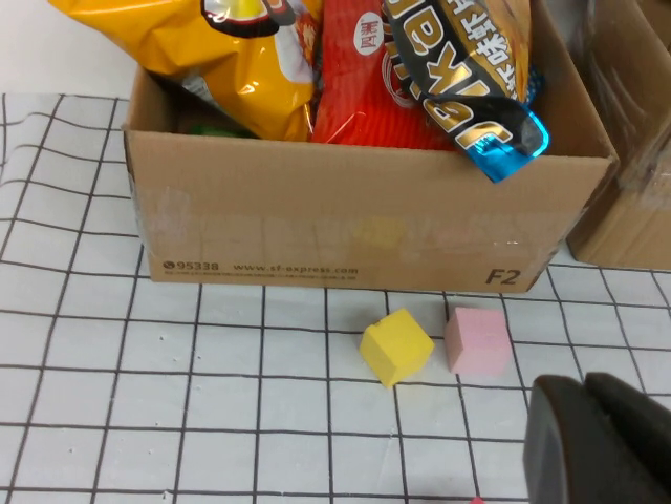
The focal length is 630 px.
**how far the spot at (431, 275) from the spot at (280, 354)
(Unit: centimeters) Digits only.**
13.2

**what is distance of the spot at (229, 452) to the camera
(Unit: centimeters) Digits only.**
41.1

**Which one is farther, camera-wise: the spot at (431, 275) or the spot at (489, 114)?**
spot at (431, 275)

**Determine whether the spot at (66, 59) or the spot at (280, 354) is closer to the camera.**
spot at (280, 354)

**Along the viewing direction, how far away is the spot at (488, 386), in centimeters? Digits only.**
46.8

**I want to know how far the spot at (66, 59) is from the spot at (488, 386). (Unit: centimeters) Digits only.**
45.7

